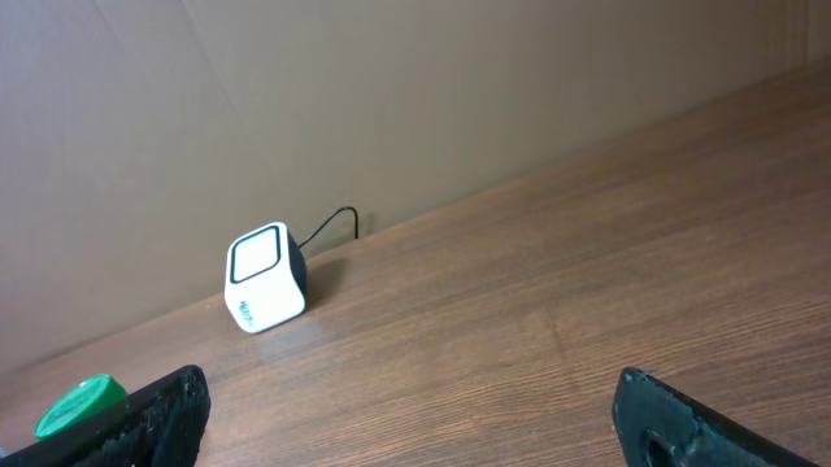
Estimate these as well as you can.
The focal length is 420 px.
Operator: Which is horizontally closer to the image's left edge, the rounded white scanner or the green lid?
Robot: The green lid.
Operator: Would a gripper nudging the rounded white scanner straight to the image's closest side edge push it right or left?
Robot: Left.
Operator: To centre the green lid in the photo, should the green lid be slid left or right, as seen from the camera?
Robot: Right.
